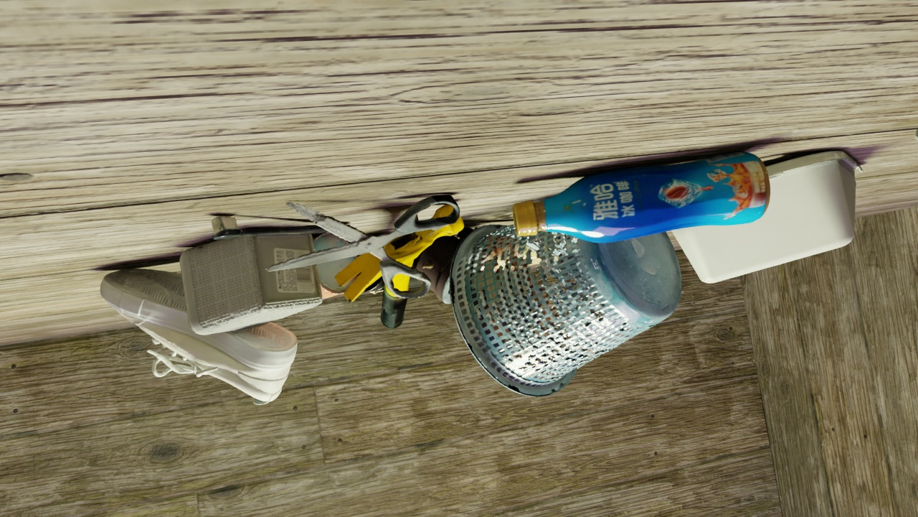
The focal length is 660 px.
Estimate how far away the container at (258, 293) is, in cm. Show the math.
Edge pixels: (184, 291), (316, 269)
Real size ~ 13.4 cm
Apparent size = sqrt((316 - 184)**2 + (291 - 269)**2) = 134 px
Depth = focal length * real size / apparent size = 660 * 13.4 / 134 = 66.0 cm
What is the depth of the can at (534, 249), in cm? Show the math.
Edge pixels: (488, 252), (570, 253)
Real size ~ 11.7 cm
Apparent size = sqrt((570 - 488)**2 + (253 - 252)**2) = 82 px
Depth = focal length * real size / apparent size = 660 * 11.7 / 82 = 94.2 cm
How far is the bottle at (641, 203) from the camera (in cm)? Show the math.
Edge pixels: (513, 219), (769, 184)
Real size ~ 23.1 cm
Apparent size = sqrt((769 - 513)**2 + (219 - 184)**2) = 258 px
Depth = focal length * real size / apparent size = 660 * 23.1 / 258 = 59.1 cm
